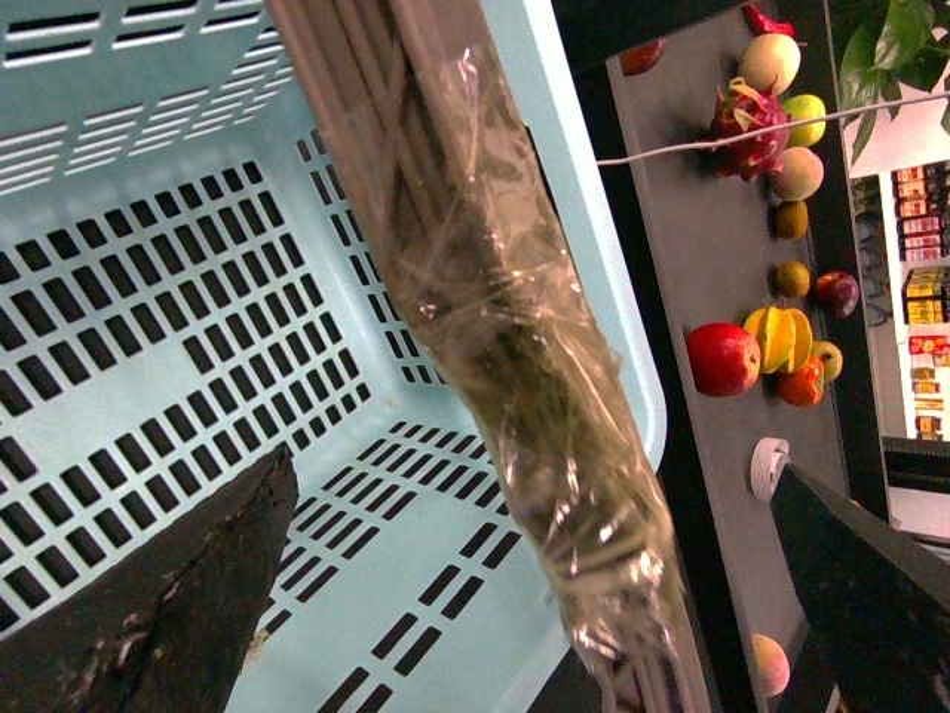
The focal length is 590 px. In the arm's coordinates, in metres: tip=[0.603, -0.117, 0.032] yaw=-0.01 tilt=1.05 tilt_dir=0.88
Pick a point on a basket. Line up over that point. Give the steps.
Basket: pixel (199, 320)
Spot straight below the gripper: (47, 476)
Gap right in the image: about 0.057 m
Gap up in the image: about 0.091 m
Image right, in the arm's axes = (cos(yaw), sin(yaw)) = (cos(-0.01), sin(-0.01)) = (1.000, -0.010)
Image up, in the arm's axes = (-sin(yaw), cos(yaw)) = (0.010, 1.000)
Move = gap right * image right + gap up * image up = 0.057 * (1.000, -0.010) + 0.091 * (0.010, 1.000) = (0.058, 0.090) m
Goal = tip + move = (0.603, -0.117) + (0.058, 0.090) = (0.661, -0.027) m
Length of the move = sqrt(0.058^2 + 0.090^2) = 0.107 m
Already lined up (within 0.02 m)? 0.107 >= 0.02, so no
